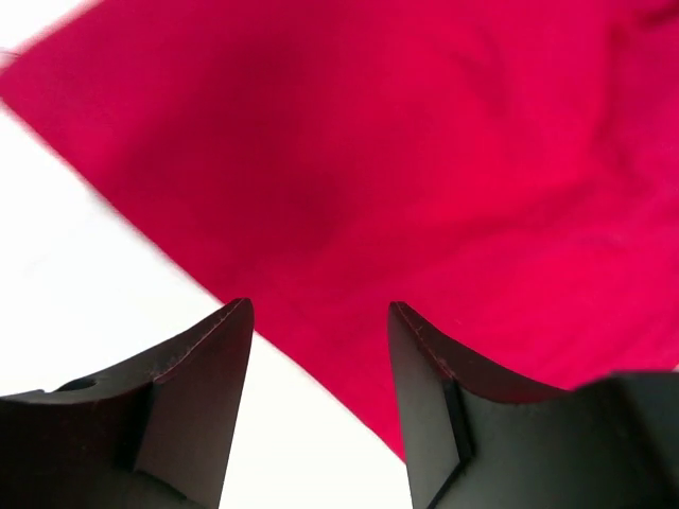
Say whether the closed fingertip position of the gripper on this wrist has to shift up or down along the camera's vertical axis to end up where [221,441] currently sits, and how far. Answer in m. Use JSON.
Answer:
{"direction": "down", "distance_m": 0.032}

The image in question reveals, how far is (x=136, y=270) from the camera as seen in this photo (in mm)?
176

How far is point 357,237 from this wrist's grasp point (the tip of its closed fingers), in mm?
53

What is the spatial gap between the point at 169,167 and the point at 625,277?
0.840 feet

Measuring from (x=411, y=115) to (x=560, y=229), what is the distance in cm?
10.7

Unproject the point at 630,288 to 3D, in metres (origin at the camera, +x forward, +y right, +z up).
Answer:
(0.250, 0.180, -0.017)

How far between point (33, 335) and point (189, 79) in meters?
0.129

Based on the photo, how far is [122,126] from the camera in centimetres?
15.0

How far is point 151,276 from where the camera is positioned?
0.178m

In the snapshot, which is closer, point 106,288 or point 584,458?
point 584,458

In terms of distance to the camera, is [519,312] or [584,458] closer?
[584,458]

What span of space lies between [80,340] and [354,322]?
12.8 centimetres

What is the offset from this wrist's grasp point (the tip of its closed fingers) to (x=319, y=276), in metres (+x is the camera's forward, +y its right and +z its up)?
(0.047, -0.002, 0.010)

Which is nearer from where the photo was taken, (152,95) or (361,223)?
(152,95)

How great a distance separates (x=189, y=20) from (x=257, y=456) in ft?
0.732

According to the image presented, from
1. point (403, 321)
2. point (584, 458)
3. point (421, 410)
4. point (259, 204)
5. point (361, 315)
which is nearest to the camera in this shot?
point (584, 458)

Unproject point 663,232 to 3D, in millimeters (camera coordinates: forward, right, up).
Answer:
(234, 188, 16)

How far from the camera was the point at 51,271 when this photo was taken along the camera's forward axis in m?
0.168

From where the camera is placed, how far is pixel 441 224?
0.199 metres

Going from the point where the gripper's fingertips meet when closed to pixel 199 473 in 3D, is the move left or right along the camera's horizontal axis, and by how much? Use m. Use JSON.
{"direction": "left", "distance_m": 0.026}

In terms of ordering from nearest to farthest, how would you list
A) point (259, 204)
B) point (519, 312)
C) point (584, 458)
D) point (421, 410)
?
1. point (584, 458)
2. point (421, 410)
3. point (259, 204)
4. point (519, 312)

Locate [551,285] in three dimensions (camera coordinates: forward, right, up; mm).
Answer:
(233, 122, -14)

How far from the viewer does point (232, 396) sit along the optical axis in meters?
0.126

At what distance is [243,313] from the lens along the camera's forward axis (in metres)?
0.141

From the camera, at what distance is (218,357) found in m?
0.110

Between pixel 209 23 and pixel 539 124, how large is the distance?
0.144m

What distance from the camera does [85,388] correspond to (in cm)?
7.1
